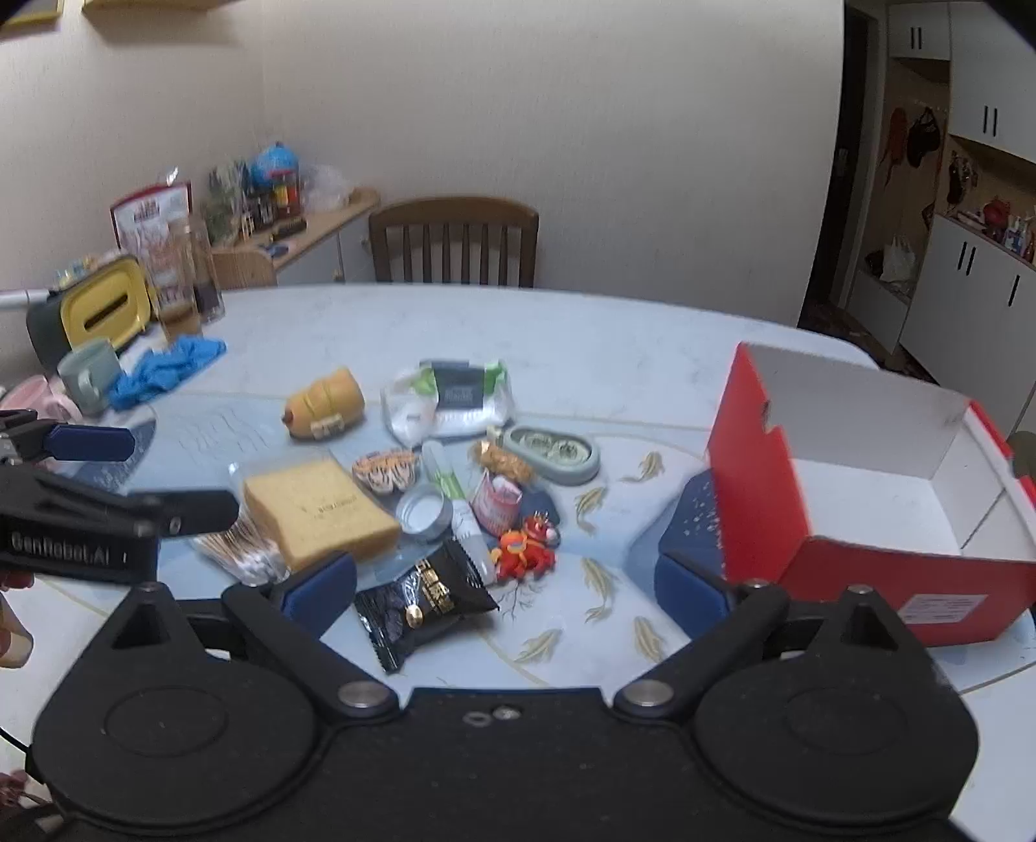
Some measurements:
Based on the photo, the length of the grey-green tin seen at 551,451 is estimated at 82mm.
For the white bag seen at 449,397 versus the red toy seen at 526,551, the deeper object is the white bag.
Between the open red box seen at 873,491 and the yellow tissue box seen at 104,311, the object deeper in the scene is the yellow tissue box.
